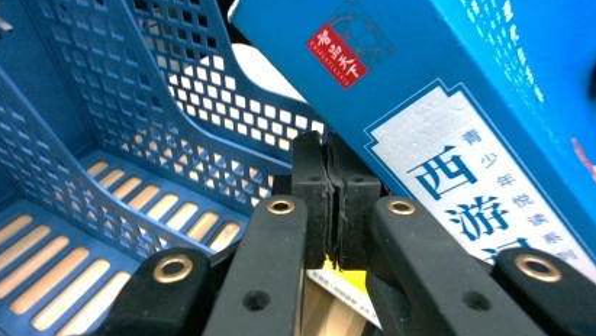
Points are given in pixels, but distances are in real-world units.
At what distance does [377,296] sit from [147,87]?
0.802ft

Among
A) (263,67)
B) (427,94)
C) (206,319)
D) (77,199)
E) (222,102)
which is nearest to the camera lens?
(206,319)

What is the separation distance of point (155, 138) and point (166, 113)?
44mm

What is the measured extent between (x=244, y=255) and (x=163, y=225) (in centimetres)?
15.1

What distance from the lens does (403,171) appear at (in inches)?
3.43

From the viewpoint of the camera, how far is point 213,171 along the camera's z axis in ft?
0.936

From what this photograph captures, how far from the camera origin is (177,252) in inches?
2.47

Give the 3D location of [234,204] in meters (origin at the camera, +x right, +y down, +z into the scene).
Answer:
(-0.060, 0.035, 0.299)

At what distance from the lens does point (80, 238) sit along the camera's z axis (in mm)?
273

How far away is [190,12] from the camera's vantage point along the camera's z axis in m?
0.289

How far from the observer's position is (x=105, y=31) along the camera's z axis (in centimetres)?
23.2

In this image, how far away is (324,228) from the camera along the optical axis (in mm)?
89

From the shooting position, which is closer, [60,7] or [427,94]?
[427,94]

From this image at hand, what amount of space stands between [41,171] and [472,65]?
28.0cm

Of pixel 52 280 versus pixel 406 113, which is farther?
pixel 52 280

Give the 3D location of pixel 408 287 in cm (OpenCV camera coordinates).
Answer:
(2.1, 2.3, 6.0)

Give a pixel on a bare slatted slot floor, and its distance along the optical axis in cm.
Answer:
(74, 254), 26.5 cm

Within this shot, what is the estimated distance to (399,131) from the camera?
0.090 m
